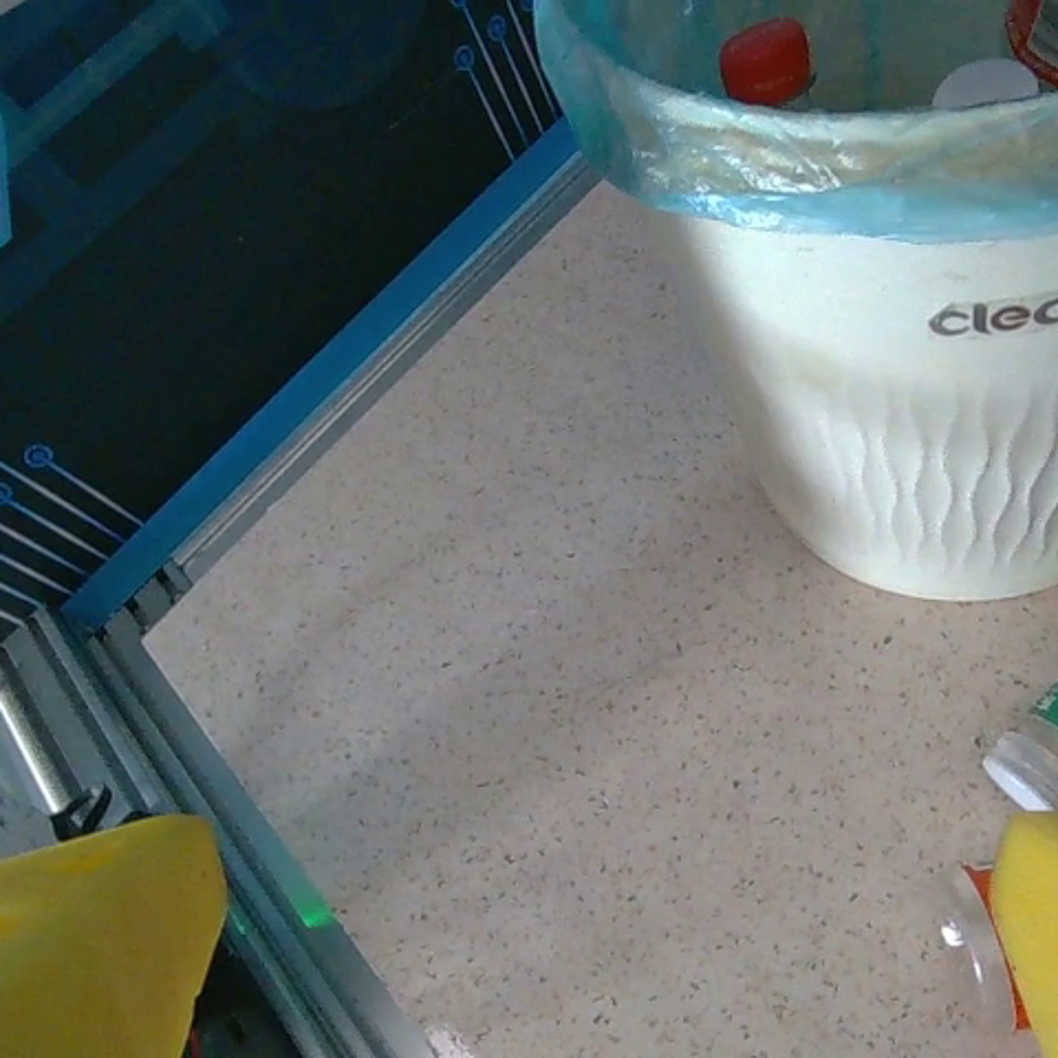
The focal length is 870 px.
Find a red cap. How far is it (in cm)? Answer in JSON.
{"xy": [768, 60], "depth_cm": 29.4}
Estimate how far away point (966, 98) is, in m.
0.24
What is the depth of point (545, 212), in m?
0.69
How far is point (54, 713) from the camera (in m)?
0.59
